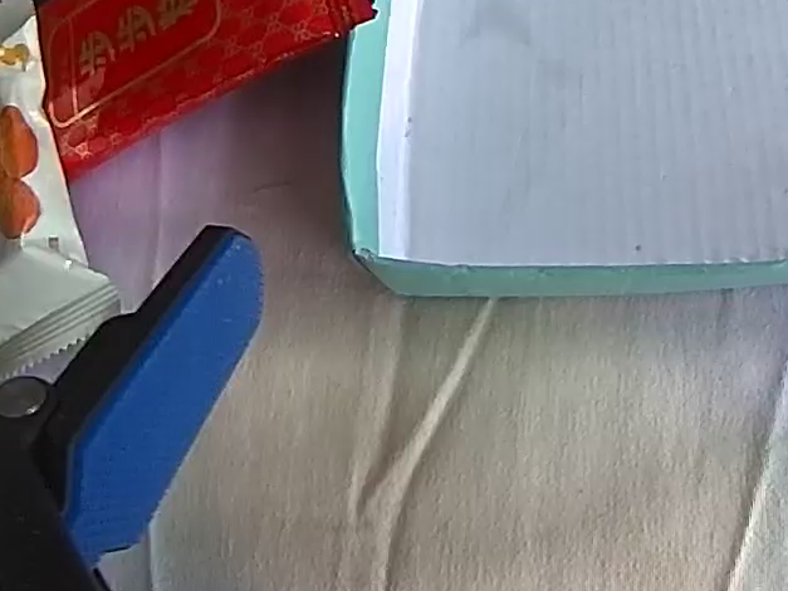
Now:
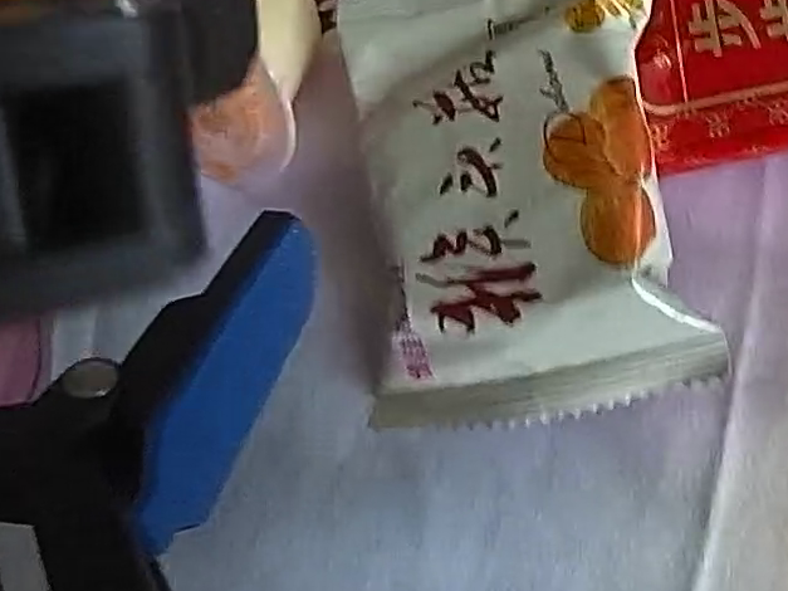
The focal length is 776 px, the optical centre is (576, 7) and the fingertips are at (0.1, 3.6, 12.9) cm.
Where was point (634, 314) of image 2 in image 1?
[41, 273]
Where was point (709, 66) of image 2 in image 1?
[88, 83]
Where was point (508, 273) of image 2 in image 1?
out of view
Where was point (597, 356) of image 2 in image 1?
[47, 312]
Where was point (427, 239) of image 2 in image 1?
out of view
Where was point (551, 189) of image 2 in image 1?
out of view
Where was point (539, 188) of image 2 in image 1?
out of view
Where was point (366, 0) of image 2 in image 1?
out of view
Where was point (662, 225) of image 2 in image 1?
[57, 206]
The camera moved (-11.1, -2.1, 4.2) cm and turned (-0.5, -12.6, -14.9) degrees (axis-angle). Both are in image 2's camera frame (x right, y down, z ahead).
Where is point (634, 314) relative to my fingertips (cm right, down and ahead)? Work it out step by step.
Match in image 1: (41, 273)
Lens distortion: too large to triangulate
Depth ≈ 12.1 cm
Right of the camera ≈ 0.9 cm
Down from the camera ≈ 5.1 cm
From the fingertips = (right, down, depth) - fingertips = (0.9, 5.1, 12.1) - (0.1, 3.6, 12.9) = (0.8, 1.5, -0.8) cm
Between the fingers? maybe
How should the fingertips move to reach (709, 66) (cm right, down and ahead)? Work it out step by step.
Match in image 1: (88, 83)
Lens distortion: too large to triangulate
Depth ≈ 14.7 cm
Right of the camera = (x - centre x) · depth / focal length = (709 - 576) · 14.7 / 776 = 2.5 cm
Down from the camera = (y - centre y) · depth / focal length = (66 - 7) · 14.7 / 776 = 1.1 cm
From the fingertips = (right, down, depth) - fingertips = (2.5, 1.1, 14.7) - (0.1, 3.6, 12.9) = (2.4, -2.5, 1.8) cm
Between the fingers? no
